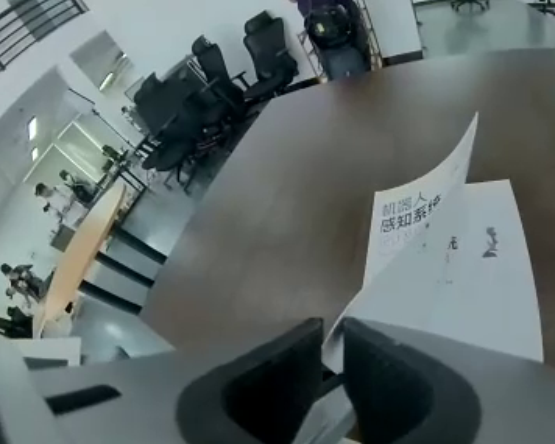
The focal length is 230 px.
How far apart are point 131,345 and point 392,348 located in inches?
99.58

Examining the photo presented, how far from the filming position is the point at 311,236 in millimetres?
347

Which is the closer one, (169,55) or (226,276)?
(226,276)

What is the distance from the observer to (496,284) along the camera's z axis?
168 mm

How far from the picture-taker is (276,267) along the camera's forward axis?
13.93 inches

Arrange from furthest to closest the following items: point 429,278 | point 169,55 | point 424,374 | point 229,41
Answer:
point 169,55 → point 229,41 → point 429,278 → point 424,374

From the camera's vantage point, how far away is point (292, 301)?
30.7 cm

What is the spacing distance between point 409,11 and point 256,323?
8.676 ft

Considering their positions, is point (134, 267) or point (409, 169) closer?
point (409, 169)

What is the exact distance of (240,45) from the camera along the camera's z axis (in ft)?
7.710

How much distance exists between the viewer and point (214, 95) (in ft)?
7.868

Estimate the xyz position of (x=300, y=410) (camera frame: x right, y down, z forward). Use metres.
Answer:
(0.006, 0.080, 0.086)

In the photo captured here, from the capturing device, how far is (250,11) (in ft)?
6.526

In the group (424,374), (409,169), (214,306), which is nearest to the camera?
(424,374)

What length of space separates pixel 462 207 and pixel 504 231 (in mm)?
59

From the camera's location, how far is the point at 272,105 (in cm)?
74.5

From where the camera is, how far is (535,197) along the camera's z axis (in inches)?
6.82

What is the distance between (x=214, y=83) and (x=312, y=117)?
6.898 feet

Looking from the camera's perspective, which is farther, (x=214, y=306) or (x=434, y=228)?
(x=214, y=306)

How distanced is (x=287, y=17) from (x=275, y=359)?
9.211ft

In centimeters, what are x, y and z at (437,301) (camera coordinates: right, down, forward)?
(15.9, 8.6, 19.9)

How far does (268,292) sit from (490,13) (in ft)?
14.142

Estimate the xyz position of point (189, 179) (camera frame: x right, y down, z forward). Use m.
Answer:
(-1.023, -0.470, 2.702)
